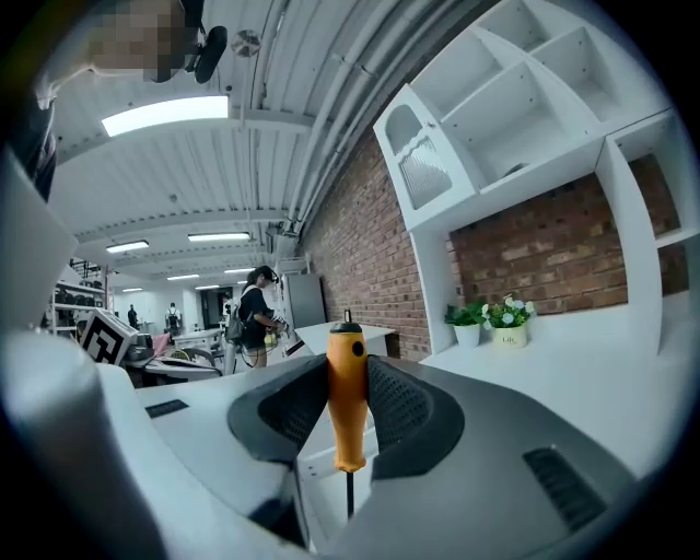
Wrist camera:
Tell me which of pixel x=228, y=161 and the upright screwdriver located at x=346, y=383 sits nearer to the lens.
upright screwdriver located at x=346, y=383
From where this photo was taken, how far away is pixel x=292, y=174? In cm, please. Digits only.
206.7
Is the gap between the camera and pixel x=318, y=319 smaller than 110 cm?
no
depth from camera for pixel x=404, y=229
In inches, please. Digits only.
40.9
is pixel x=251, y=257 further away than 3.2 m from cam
yes
